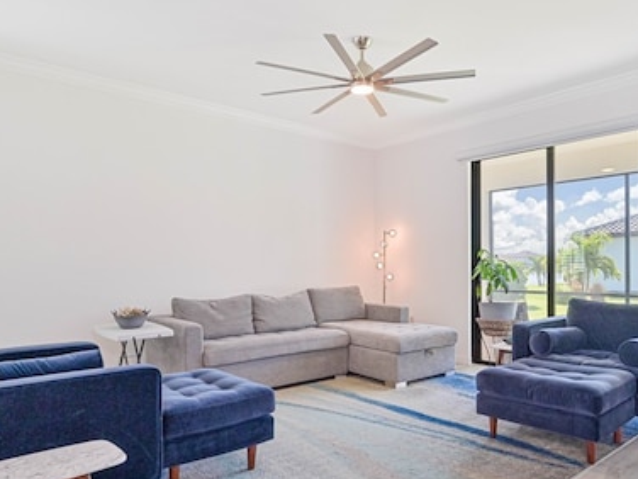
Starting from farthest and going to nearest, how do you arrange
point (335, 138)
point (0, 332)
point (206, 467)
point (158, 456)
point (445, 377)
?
point (335, 138)
point (445, 377)
point (0, 332)
point (206, 467)
point (158, 456)

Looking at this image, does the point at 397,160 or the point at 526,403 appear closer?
the point at 526,403

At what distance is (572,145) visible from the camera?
489cm

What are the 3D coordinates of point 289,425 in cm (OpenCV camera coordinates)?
(-21, 135, 349)

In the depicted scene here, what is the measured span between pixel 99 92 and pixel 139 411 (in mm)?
3355

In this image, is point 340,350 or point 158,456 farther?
point 340,350

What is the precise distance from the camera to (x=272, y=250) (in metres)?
5.71

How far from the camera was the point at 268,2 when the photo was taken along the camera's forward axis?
319 centimetres

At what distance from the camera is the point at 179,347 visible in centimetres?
408

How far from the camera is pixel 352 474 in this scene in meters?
2.65

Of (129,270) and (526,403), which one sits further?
(129,270)

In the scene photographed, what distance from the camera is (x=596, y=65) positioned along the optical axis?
4.09 m

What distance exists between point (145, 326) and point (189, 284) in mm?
970

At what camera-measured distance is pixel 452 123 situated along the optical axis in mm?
5717

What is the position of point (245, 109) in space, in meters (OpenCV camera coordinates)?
(-0.76, -1.34, 5.38)

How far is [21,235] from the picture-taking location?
4.16m

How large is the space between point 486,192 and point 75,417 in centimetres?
485

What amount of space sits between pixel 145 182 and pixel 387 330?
2.72 metres

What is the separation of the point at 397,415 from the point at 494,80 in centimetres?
303

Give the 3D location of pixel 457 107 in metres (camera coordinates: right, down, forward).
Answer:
(1.47, -1.37, 5.26)

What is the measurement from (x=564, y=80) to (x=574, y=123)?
0.45m

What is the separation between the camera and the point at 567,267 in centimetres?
490

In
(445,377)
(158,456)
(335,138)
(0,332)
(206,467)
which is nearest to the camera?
(158,456)
